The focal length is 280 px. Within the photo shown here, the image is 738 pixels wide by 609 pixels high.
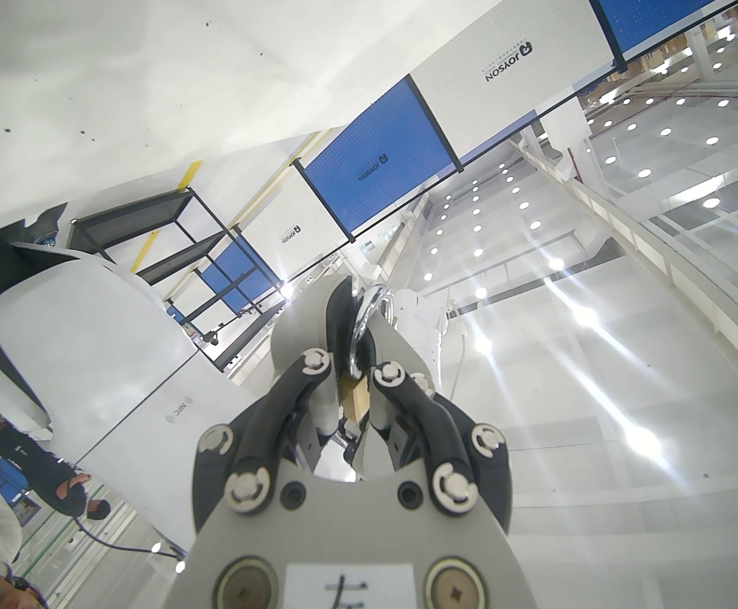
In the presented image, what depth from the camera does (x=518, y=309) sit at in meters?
7.665

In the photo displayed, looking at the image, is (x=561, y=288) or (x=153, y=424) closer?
(x=153, y=424)

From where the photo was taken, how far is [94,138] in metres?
0.154

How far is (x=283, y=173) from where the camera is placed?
3.343m

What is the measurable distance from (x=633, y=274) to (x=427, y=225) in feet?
19.343

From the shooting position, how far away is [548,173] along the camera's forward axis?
27.379 ft

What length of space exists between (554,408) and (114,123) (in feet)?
27.530

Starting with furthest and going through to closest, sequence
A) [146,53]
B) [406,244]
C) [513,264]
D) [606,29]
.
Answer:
[406,244], [513,264], [606,29], [146,53]

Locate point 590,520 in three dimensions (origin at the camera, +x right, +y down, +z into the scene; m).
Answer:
(4.622, 4.316, 5.060)

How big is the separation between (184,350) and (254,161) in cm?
251.5

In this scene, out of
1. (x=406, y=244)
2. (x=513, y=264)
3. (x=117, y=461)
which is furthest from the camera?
(x=406, y=244)

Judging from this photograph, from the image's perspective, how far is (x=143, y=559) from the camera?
13.099 ft

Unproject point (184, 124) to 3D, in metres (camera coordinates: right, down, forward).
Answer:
(-0.137, -0.141, 0.207)

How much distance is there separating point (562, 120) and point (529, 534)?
9793mm

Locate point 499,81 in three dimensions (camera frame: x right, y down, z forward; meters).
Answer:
(1.183, -1.893, 2.223)

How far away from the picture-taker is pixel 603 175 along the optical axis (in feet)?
23.911

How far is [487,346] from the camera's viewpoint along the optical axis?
778.0 centimetres

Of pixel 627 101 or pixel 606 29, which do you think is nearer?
pixel 606 29

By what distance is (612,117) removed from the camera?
755.9 cm

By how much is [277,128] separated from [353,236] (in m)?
3.228

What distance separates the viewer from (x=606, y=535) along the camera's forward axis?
184.65 inches

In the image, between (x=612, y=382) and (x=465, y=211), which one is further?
(x=465, y=211)

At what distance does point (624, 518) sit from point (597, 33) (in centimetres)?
739.8
